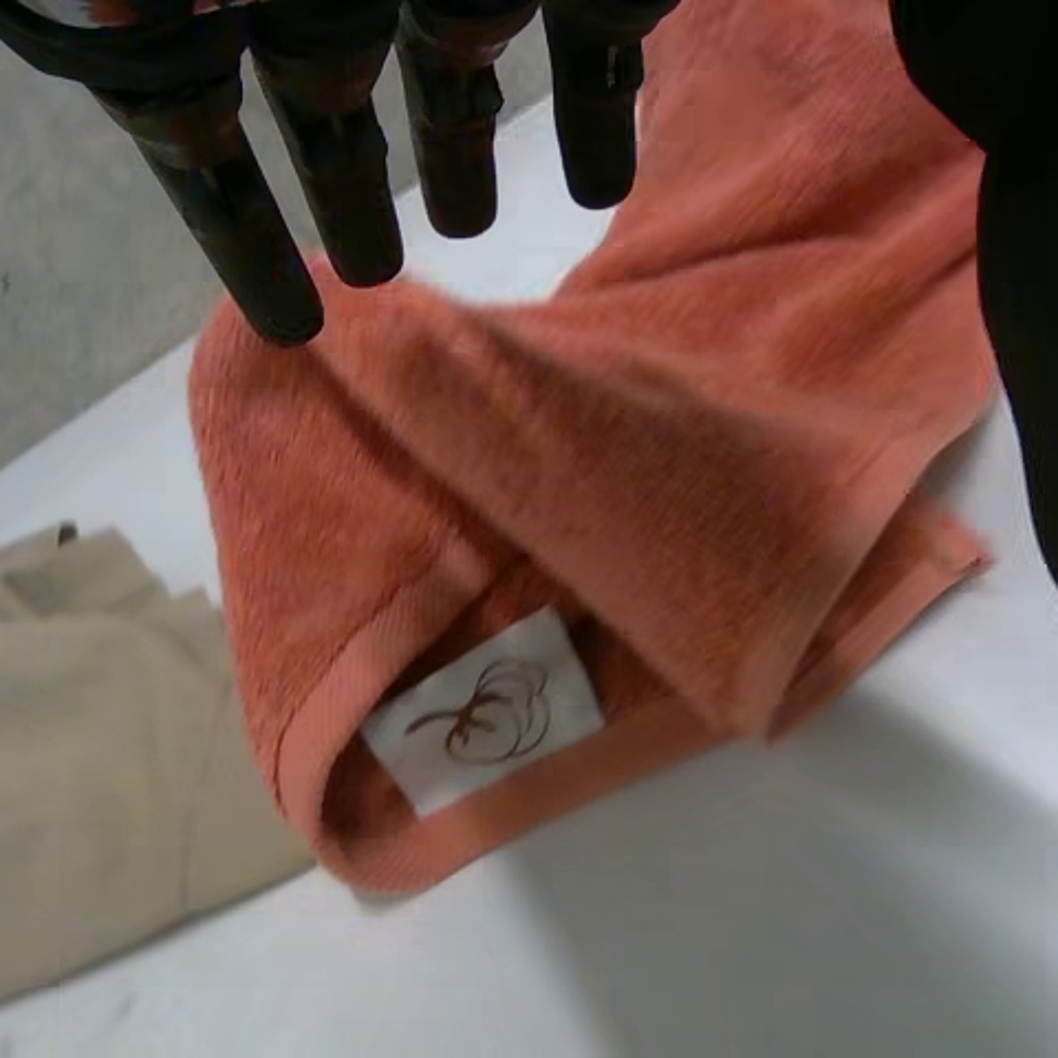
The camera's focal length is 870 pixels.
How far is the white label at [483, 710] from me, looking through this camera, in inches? 8.1in
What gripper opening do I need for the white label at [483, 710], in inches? 1.2in
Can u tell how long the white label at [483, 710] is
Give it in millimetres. 53mm
